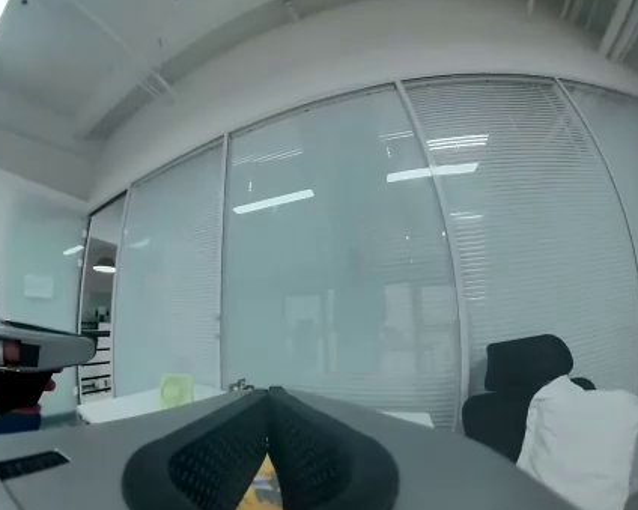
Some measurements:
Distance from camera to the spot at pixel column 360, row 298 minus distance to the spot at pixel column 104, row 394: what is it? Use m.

-0.57

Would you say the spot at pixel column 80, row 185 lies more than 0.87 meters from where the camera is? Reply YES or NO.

YES

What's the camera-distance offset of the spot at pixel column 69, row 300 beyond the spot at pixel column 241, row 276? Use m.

0.32

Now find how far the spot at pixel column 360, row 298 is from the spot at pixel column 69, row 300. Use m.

2.63

